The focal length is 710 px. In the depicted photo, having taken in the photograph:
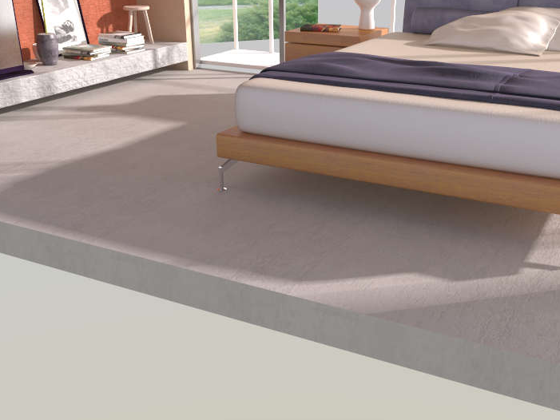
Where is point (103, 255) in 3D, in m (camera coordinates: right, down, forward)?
(-0.78, 0.20, 3.15)

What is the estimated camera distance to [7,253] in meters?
3.48

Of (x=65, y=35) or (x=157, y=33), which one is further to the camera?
(x=157, y=33)

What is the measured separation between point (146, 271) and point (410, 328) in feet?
3.88

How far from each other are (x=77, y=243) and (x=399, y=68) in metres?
1.86

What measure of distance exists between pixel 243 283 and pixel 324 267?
1.16 ft

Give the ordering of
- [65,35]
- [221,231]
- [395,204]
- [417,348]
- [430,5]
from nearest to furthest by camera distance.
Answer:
[417,348]
[221,231]
[395,204]
[430,5]
[65,35]

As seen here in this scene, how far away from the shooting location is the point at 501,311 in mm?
2551

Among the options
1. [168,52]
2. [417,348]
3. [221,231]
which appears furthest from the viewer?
[168,52]

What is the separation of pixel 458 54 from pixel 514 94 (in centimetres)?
118

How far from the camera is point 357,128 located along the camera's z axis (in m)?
3.31

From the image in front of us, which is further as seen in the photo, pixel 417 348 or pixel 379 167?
pixel 379 167

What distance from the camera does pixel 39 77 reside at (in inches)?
213

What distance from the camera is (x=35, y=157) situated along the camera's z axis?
4.37m

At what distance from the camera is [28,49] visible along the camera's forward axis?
19.7ft

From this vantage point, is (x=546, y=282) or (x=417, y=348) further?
(x=546, y=282)

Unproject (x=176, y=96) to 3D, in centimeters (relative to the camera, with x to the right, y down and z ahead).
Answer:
(-86, -94, 593)

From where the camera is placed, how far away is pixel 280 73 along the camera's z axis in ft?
12.4

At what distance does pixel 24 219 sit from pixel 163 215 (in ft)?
2.16

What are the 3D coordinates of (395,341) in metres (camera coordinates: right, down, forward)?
(0.41, 0.47, 2.52)

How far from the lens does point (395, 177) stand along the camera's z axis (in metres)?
3.25

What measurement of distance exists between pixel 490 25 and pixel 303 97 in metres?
1.80

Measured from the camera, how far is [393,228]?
3277mm
